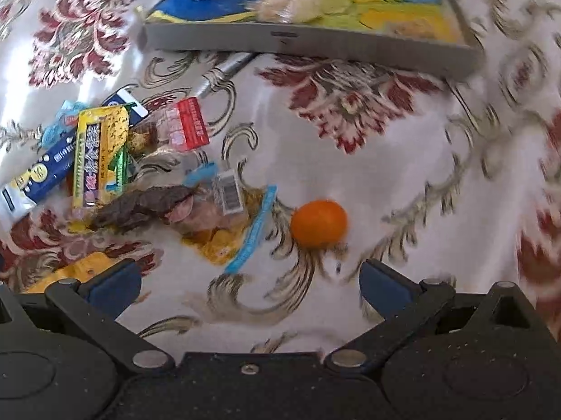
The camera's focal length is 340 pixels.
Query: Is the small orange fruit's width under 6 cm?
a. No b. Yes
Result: b
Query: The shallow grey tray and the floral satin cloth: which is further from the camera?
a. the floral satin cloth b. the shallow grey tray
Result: b
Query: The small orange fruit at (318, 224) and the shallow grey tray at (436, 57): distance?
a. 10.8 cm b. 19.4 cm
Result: b
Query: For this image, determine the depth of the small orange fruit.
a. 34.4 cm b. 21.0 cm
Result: b
